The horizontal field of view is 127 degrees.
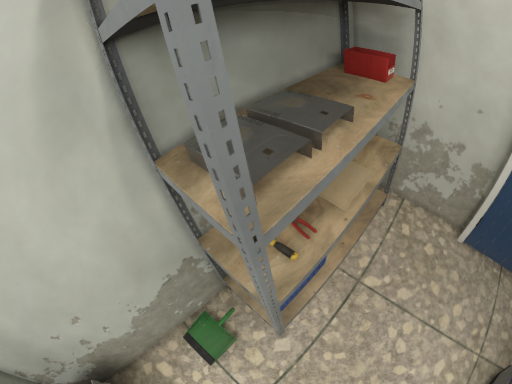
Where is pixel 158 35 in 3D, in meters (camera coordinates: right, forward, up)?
(-0.264, 0.486, 0.424)

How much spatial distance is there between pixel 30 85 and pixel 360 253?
168.5 centimetres

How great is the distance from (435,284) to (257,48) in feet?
5.21

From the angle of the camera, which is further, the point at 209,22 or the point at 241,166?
the point at 241,166

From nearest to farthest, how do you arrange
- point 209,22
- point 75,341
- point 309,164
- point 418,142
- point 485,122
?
point 209,22 < point 309,164 < point 75,341 < point 485,122 < point 418,142

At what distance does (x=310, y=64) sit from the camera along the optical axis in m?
0.97

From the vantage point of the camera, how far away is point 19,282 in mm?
421

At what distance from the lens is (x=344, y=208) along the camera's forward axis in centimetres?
94.5

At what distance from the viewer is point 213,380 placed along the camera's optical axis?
91.3cm

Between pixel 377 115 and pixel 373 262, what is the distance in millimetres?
968

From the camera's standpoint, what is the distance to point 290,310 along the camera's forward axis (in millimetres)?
1067

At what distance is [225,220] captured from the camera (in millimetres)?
454

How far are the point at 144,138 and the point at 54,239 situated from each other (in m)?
0.42

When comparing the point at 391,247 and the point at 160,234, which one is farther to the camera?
the point at 391,247

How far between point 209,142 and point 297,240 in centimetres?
71.1

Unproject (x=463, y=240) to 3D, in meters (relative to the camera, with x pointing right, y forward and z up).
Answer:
(1.477, 1.148, -0.345)

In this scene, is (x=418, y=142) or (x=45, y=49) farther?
(x=418, y=142)

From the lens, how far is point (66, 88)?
1.263ft

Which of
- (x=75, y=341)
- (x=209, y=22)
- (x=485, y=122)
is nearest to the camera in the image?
(x=209, y=22)

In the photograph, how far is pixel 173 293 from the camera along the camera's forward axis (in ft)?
3.29

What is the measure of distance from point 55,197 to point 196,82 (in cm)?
58.0

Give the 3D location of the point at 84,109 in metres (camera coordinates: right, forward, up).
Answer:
(-0.433, 0.445, 0.208)

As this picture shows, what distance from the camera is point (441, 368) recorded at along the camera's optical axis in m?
0.69
